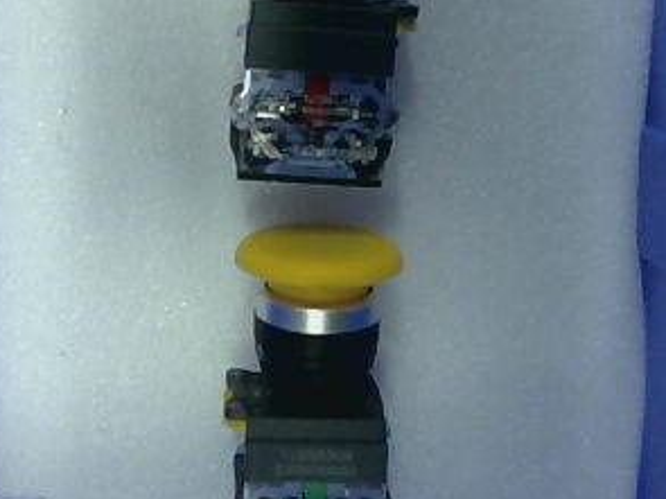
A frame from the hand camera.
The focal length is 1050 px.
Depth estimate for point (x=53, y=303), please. It's roughly 26.1 centimetres from the lens.
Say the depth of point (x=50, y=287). The depth is 26.0 centimetres.
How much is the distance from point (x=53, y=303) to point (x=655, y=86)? It comes to 15.6 centimetres.
